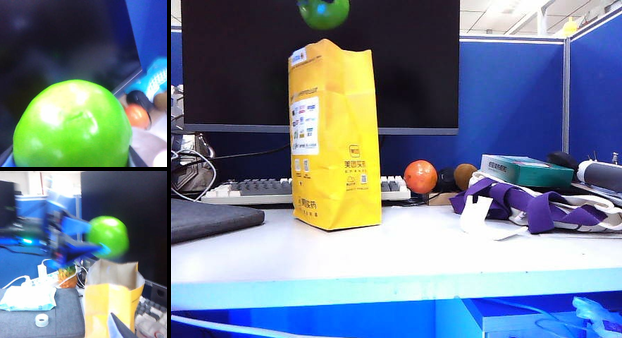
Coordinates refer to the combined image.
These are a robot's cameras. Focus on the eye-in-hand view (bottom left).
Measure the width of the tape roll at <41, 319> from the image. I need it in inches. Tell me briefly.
About 1.9 inches, judging by the image.

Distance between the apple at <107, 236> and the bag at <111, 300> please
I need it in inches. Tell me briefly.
Looks like 4.6 inches.

